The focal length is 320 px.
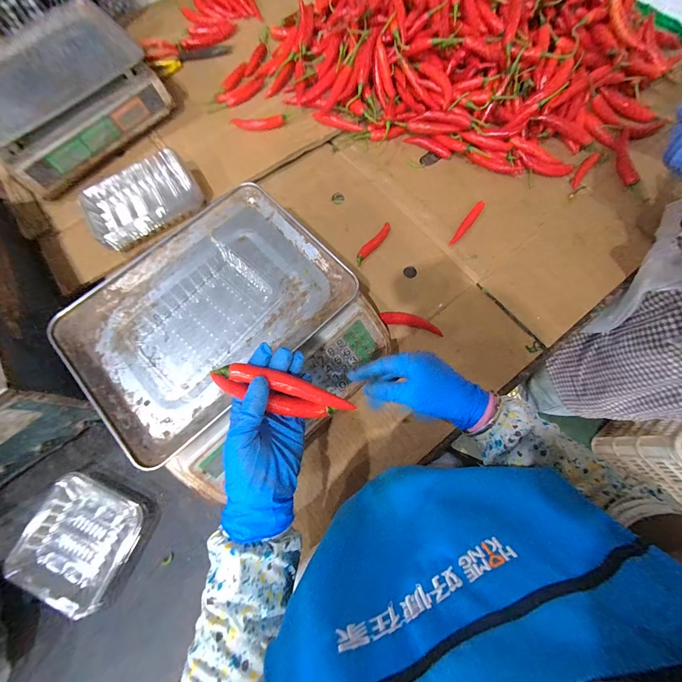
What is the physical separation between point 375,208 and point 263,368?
0.399 m

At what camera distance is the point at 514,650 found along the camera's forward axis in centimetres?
15.1

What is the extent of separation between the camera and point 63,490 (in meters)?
0.435

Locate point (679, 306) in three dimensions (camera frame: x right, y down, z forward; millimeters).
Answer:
(494, -51, 462)

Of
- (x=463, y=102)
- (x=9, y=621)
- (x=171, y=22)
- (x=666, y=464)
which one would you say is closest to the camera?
(x=9, y=621)

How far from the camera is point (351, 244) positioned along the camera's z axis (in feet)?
1.810

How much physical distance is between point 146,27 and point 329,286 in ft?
2.818

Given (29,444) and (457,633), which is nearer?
(457,633)

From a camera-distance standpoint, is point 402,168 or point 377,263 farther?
point 402,168

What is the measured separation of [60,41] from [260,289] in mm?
660

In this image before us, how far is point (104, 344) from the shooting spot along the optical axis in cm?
39.6

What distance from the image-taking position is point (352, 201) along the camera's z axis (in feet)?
1.913

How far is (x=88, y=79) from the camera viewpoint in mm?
558

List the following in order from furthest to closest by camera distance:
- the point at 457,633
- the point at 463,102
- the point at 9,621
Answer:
the point at 463,102, the point at 9,621, the point at 457,633

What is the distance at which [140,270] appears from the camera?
1.376 feet

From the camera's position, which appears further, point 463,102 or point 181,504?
point 463,102

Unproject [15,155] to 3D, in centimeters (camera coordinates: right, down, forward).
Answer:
(-56.1, -31.9, 54.4)

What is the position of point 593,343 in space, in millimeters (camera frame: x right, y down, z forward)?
(496, 5, 620)

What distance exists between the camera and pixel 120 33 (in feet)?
1.913

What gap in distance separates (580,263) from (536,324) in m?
0.139

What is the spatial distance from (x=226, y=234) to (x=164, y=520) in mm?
406

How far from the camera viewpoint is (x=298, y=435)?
0.323m

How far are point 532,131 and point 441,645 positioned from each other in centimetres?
76.4
